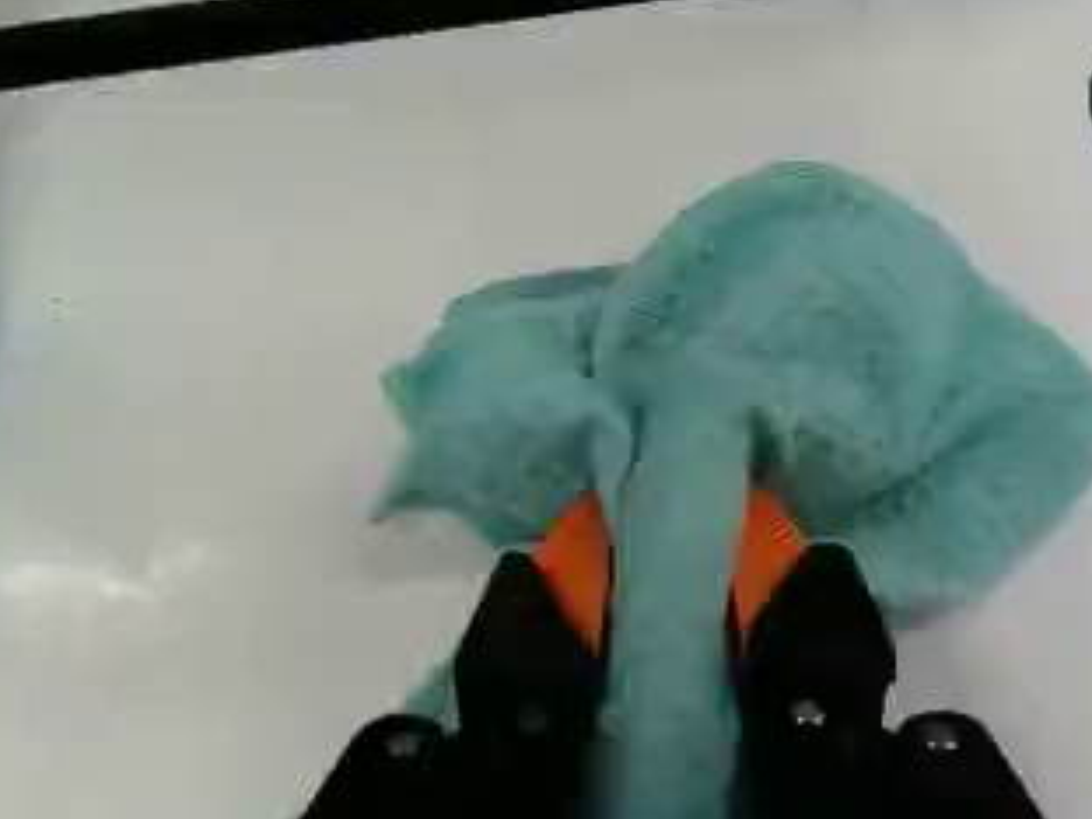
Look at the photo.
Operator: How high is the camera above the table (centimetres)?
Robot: About 20.7 cm
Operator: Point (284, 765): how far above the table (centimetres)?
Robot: About 0.0 cm
